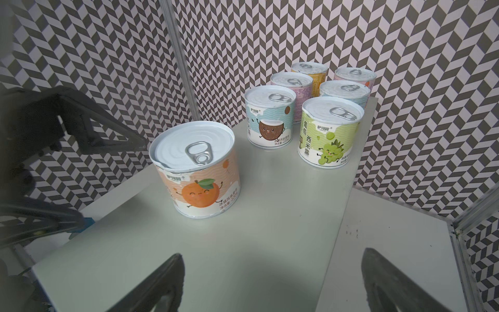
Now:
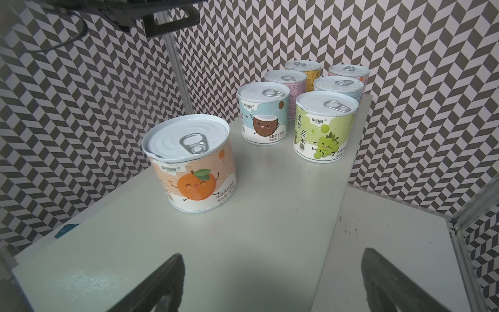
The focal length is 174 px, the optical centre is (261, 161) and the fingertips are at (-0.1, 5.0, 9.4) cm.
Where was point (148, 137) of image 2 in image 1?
[155, 144]
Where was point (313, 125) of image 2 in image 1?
[318, 132]
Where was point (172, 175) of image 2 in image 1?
[177, 183]
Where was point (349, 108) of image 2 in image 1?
[355, 116]
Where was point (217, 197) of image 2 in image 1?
[220, 205]
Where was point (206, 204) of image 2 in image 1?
[209, 211]
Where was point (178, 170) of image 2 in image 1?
[182, 180]
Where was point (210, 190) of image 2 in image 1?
[213, 198]
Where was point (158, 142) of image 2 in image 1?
[164, 149]
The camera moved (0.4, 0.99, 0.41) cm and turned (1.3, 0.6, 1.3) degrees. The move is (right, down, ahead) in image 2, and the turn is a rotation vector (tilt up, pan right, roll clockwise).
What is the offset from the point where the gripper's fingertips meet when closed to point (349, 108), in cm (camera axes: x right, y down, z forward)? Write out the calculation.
In image 1: (355, 116)
Lens distortion: small
With the camera's turn undone = (355, 116) rotated by (-1.3, -0.6, -1.3) degrees = (351, 118)
Shift in y = 118 − 108 = 10 px
Pixels from centre = 118 − 161 = -43 px
Depth = (focal length × move down − pixels from centre × move ahead) ÷ shift = (174 × 0.99 − (-43) × 0.41) ÷ 10 = (172.26 − (-17.63)) ÷ 10 = 189.89 ÷ 10 = 19.0 cm
Right of the camera ≈ 9.6 cm
Down from the camera ≈ -5.5 cm
From the fingertips = (right, down, depth) − fingertips = (9.6, -5.5, 19.0) − (-0.1, 5.0, 9.4) = (9.7, -10.5, 9.6) cm
Between the fingers? no
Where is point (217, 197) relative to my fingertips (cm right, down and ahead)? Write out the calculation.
In image 1: (220, 205)
Lens distortion: small, but non-square pixels can throw off triangulation
Depth by eye ≈ 17.0 cm
Right of the camera ≈ -4.3 cm
Down from the camera ≈ 3.3 cm
From the fingertips = (right, down, depth) − fingertips = (-4.3, 3.3, 17.0) − (-0.1, 5.0, 9.4) = (-4.2, -1.7, 7.6) cm
Between the fingers? no
